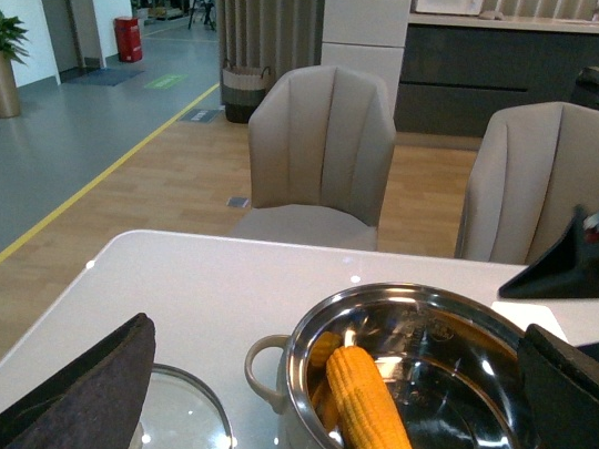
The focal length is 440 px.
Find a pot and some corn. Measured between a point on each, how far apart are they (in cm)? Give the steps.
Pot: pixel (442, 347), depth ≈ 45.8 cm
Corn: pixel (373, 422), depth ≈ 38.7 cm
Gap in the image plane ≈ 9.7 cm
Depth gap = 45.8 − 38.7 = 7.1 cm
Total distance = √(gap in the image plane² + depth gap²) = √(9.7² + 7.1²) = 12.0 cm
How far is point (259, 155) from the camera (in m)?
1.469
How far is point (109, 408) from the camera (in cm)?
8.0
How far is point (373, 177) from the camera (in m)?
1.395
